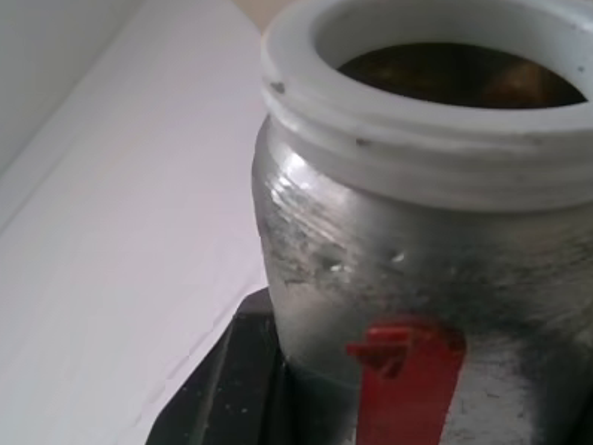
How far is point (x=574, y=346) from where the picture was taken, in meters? ~0.057 m.
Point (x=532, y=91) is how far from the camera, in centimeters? ~6.5 cm.
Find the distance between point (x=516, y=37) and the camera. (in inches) ~2.5 in.
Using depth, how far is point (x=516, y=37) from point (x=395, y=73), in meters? ~0.014 m.
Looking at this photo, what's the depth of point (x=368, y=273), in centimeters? ~5.5 cm.
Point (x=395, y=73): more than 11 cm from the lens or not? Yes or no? No.
